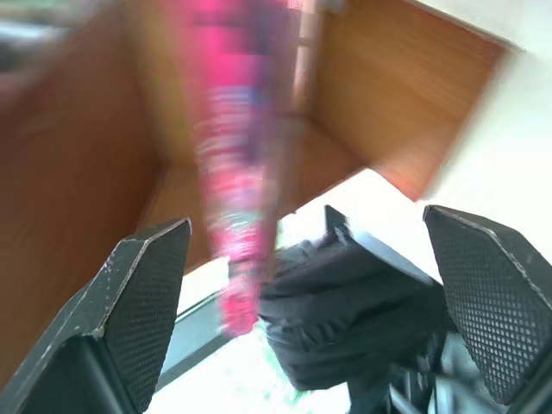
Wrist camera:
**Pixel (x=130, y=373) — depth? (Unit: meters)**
It's roughly 0.065 m from the lens.

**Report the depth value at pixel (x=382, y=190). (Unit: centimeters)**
37.2 cm, roughly.

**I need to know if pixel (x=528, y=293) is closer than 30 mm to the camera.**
no

